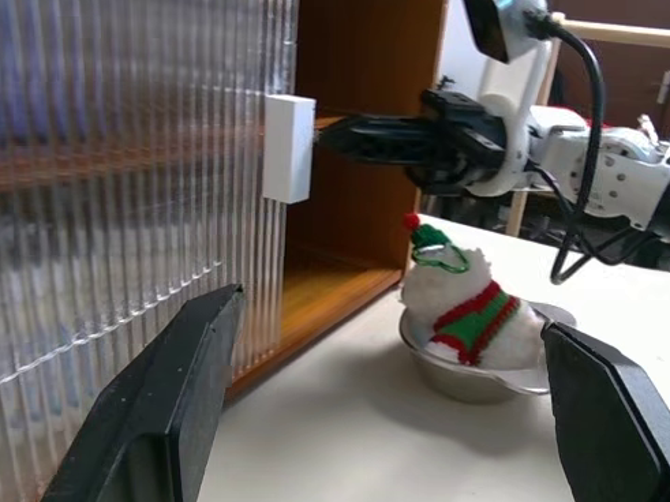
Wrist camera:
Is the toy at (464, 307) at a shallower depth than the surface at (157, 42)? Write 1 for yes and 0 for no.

0

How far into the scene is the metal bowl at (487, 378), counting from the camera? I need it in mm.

Close to 350 millimetres.

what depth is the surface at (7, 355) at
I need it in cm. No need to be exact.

21 centimetres, roughly.

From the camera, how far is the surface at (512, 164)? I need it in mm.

Looks like 342 millimetres.

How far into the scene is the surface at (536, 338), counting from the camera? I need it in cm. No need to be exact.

Depth: 37 centimetres.

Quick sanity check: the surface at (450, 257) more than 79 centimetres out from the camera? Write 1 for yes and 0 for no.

0

